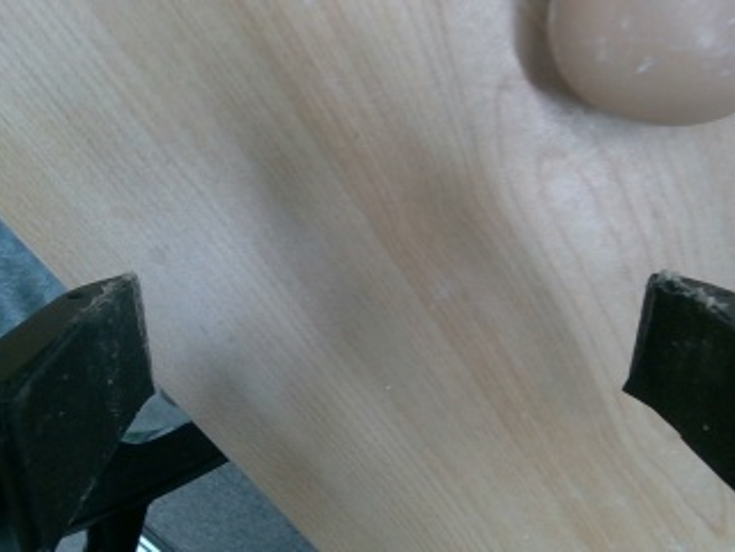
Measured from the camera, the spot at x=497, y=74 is 11.8 cm away.
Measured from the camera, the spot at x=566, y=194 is 12.8 cm away.
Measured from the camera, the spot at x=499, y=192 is 12.8 cm away.
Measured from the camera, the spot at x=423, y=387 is 15.0 cm away.
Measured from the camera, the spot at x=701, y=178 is 12.7 cm away.
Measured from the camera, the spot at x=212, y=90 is 11.9 cm away.
